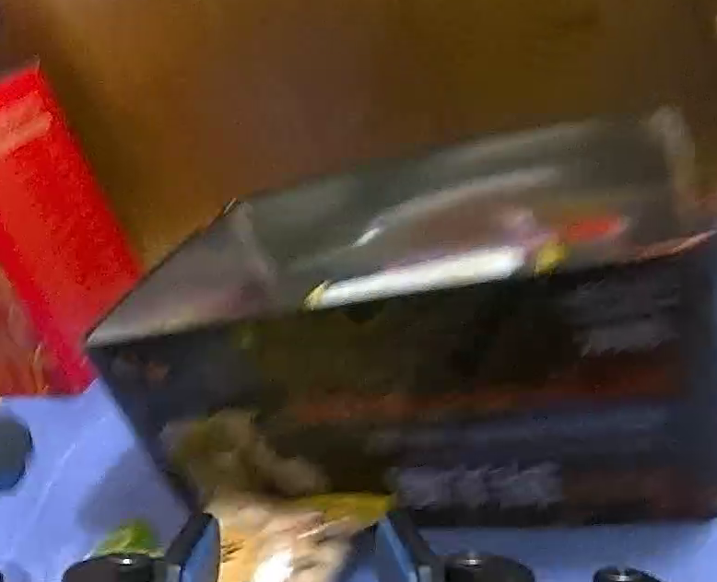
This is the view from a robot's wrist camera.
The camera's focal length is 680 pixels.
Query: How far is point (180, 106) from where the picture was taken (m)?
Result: Approximately 0.415m
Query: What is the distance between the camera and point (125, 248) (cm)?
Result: Approximately 45.4cm
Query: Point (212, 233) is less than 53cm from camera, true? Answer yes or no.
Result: Yes
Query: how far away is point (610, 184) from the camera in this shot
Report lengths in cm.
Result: Approximately 25.2cm
